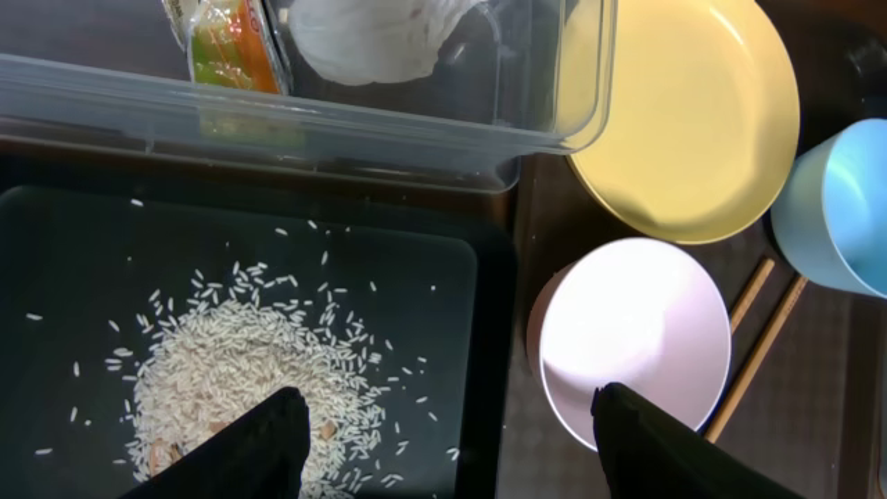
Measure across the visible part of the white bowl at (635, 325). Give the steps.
True size ≈ 11.0 cm
Edges: (539, 359), (728, 320)
Size in the image = √((728 − 539)² + (359 − 320)²) = 193 px
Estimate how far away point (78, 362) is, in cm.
22.1
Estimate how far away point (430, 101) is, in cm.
26.9
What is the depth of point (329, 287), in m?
0.251
